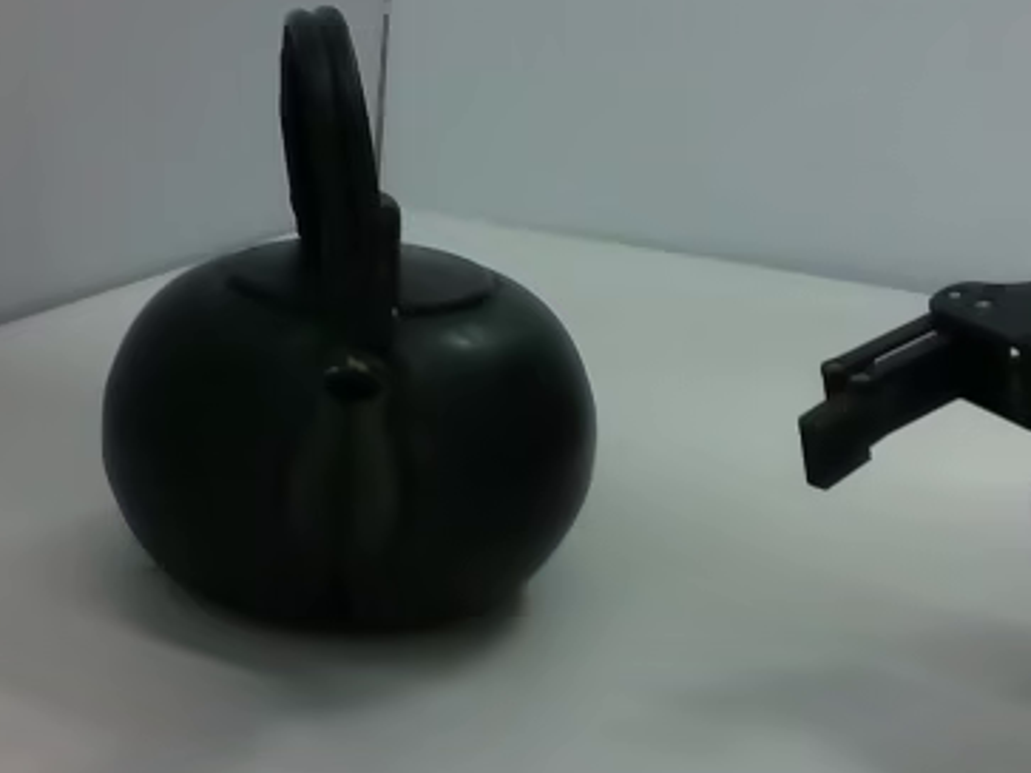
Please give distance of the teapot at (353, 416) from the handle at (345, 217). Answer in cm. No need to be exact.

5 cm

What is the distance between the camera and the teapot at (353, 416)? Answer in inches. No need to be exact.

16 in

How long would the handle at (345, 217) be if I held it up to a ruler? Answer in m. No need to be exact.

0.08 m

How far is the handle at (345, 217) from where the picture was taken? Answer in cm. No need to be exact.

41 cm

